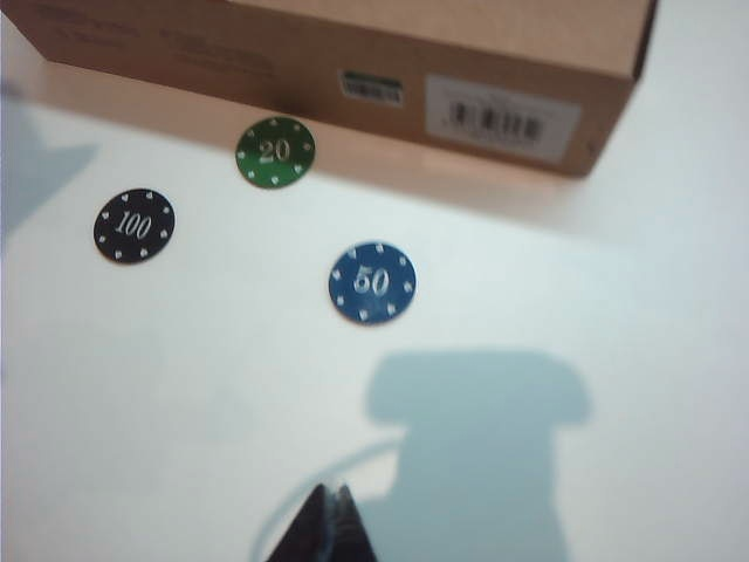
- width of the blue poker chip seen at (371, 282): 3.7cm
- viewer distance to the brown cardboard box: 19.2cm
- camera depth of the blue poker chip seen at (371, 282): 23.3cm
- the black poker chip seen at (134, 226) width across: 3.8cm
